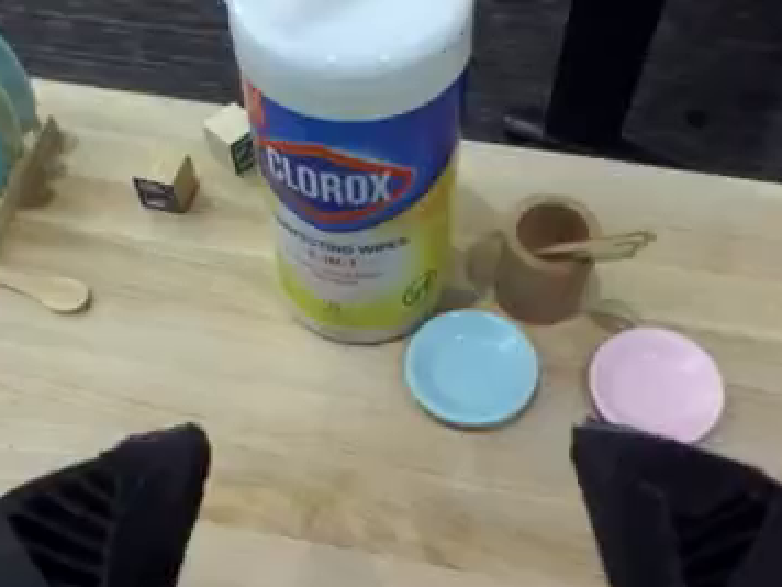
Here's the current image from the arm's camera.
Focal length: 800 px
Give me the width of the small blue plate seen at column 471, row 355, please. Approximately 7.8 cm.
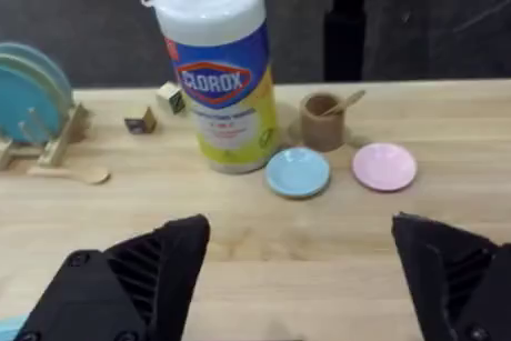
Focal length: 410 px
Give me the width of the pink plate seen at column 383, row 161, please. Approximately 7.9 cm.
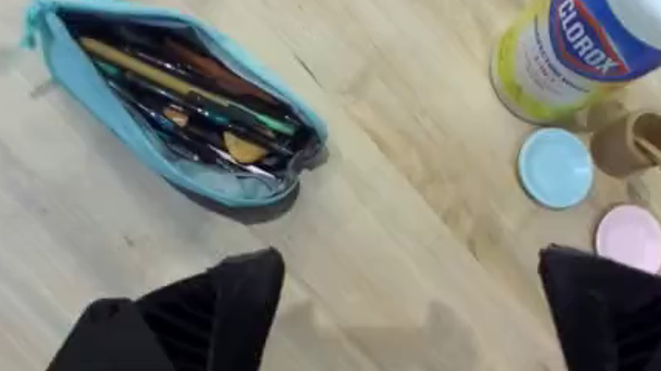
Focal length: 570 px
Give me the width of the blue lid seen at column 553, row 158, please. Approximately 7.5 cm.
